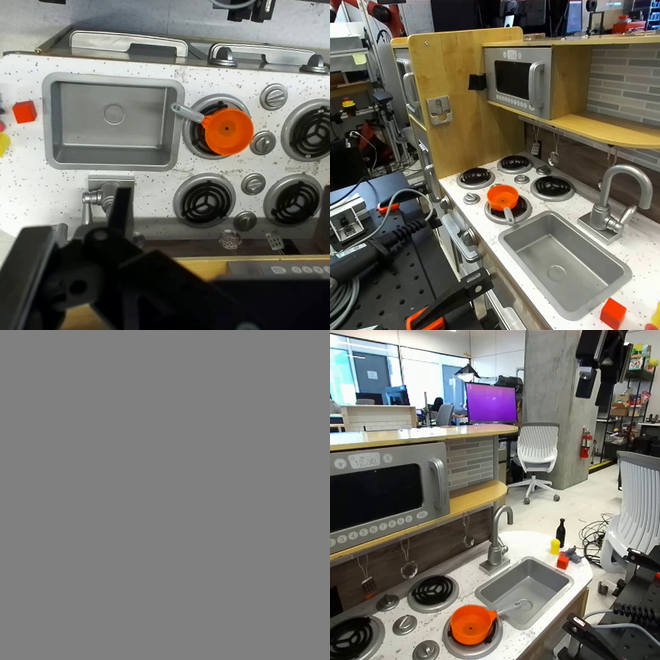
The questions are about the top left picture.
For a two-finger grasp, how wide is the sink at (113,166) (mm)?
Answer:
246 millimetres
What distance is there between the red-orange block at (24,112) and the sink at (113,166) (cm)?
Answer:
19 centimetres
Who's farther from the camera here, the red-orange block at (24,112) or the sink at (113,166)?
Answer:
the sink
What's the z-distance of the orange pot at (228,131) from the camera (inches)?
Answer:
25 inches
